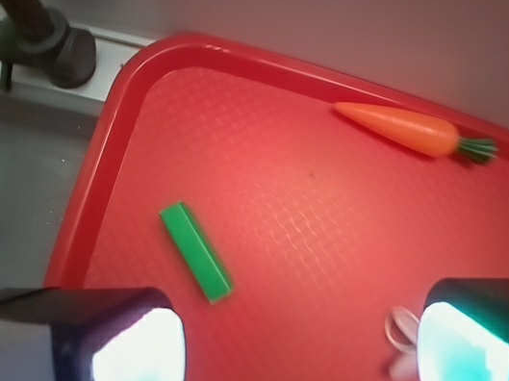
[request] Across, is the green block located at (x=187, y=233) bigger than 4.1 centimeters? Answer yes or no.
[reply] no
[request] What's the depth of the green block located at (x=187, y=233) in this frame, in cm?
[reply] 19.1 centimeters
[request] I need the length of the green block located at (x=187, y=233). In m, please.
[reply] 0.062 meters
